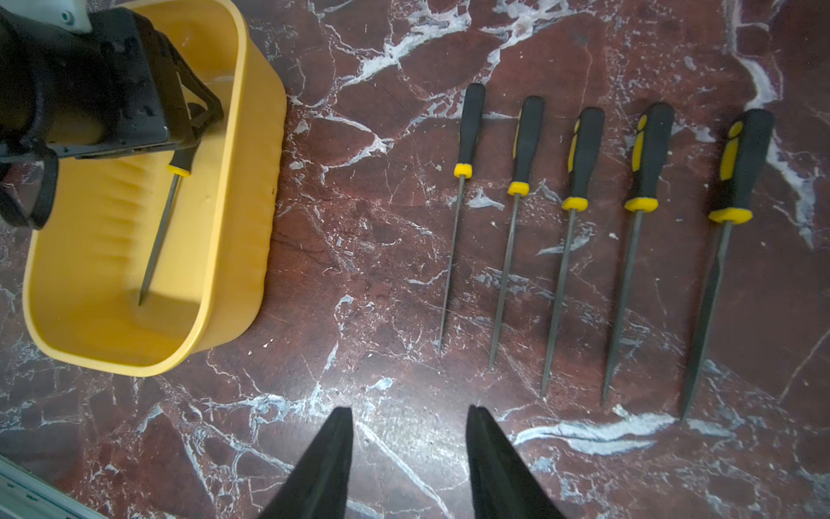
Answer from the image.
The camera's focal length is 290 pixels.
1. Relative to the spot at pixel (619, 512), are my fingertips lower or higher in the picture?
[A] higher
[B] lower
[A] higher
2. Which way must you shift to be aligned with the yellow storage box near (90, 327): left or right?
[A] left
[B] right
[A] left
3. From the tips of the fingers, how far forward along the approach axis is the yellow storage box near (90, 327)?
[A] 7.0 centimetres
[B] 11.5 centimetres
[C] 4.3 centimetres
[B] 11.5 centimetres
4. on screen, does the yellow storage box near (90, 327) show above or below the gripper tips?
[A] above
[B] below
[A] above
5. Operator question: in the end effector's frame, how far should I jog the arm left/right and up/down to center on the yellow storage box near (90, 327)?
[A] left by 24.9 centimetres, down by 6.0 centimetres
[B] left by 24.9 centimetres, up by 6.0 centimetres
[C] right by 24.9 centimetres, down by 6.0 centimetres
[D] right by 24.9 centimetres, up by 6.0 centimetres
[A] left by 24.9 centimetres, down by 6.0 centimetres
